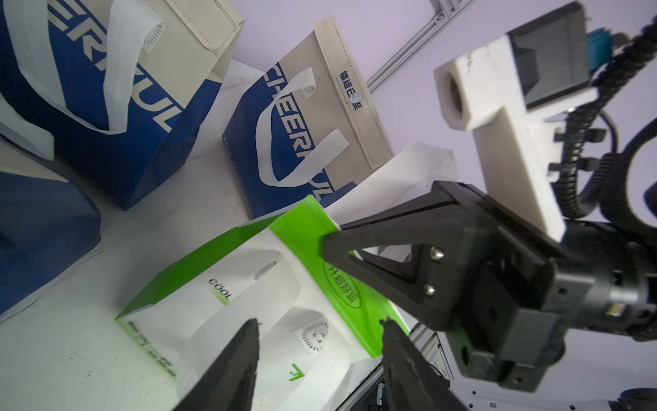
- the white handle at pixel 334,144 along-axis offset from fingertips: 0.22 m
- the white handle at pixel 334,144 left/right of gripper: right
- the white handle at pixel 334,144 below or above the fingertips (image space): above
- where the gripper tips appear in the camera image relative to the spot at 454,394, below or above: above
